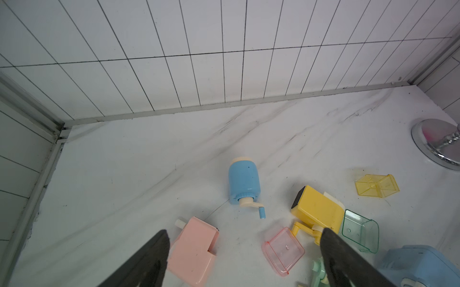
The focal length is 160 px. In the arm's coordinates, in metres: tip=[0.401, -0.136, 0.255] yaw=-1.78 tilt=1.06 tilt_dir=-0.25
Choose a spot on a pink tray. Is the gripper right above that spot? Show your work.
Pink tray: pixel (282, 250)
Where the gripper would land: (228, 251)
Error right in the picture ≈ 0.089 m
Error up in the picture ≈ 0.001 m
Picture right, in the arm's axes = (cos(yaw), sin(yaw)) = (cos(-1.78), sin(-1.78)) = (-0.208, -0.978)
Picture up, in the arm's axes = (-sin(yaw), cos(yaw)) = (0.978, -0.208)
Move = error right × picture right + error up × picture up = 0.089 × (-0.208, -0.978) + 0.001 × (0.978, -0.208) = (-0.018, -0.087) m
New position = tip + move = (0.401, -0.136) + (-0.018, -0.087) = (0.383, -0.223) m
Length of the move = √((-0.018)² + (-0.087)²) = 0.089 m
Lined up (within 0.02 m)? 0.089 ≥ 0.02, so no
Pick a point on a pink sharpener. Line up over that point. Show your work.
Pink sharpener: pixel (193, 250)
Where the gripper would land: (228, 251)
Error right in the picture ≈ -0.055 m
Error up in the picture ≈ 0.000 m
Picture right, in the arm's axes = (cos(yaw), sin(yaw)) = (cos(-1.78), sin(-1.78)) = (-0.208, -0.978)
Picture up, in the arm's axes = (-sin(yaw), cos(yaw)) = (0.978, -0.208)
Move = error right × picture right + error up × picture up = -0.055 × (-0.208, -0.978) + 0.000 × (0.978, -0.208) = (0.011, 0.054) m
New position = tip + move = (0.401, -0.136) + (0.011, 0.054) = (0.412, -0.082) m
Length of the move = √(0.011² + 0.054²) = 0.055 m
Lined up already (within 0.02 m)? 0.055 ≥ 0.02, so no
